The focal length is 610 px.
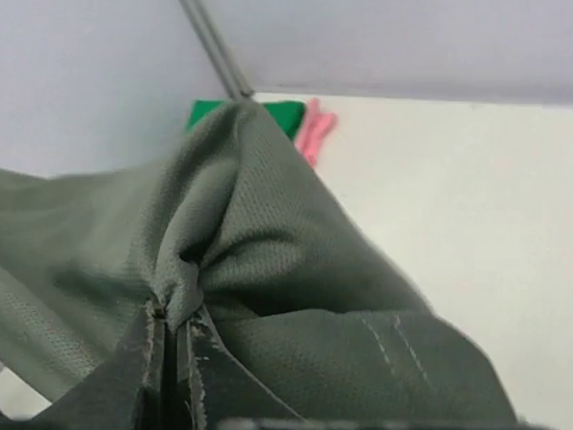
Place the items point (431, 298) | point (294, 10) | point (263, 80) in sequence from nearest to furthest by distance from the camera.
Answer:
point (431, 298)
point (294, 10)
point (263, 80)

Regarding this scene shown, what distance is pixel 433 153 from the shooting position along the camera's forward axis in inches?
32.94

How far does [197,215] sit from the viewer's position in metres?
0.148

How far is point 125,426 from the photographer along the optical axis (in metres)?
0.068

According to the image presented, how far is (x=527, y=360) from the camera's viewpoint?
0.591 metres

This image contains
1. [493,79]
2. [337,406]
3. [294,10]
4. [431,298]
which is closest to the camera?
[337,406]

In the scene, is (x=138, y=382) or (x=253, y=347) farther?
(x=253, y=347)

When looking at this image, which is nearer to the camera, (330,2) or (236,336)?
(236,336)

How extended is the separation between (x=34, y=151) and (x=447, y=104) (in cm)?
60.9

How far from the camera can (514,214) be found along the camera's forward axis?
0.718 metres

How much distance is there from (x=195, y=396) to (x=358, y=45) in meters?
0.915

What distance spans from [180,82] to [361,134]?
36.1 centimetres

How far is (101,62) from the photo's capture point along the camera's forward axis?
3.139 ft

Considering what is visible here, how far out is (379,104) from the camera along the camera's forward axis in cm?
95.7

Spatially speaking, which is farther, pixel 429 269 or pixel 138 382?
pixel 429 269

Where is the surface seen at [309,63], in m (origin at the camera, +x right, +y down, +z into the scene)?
(0.032, -0.250, 1.036)

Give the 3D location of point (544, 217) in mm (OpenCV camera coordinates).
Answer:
(266, 3, 700)

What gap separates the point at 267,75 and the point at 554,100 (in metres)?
0.476

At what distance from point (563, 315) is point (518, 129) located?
0.925 feet

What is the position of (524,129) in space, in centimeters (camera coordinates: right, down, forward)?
(28.3, -10.3, 80.6)

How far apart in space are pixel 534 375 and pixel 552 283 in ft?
0.345

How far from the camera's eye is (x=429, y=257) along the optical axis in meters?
0.715

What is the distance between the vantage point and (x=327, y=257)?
6.39 inches
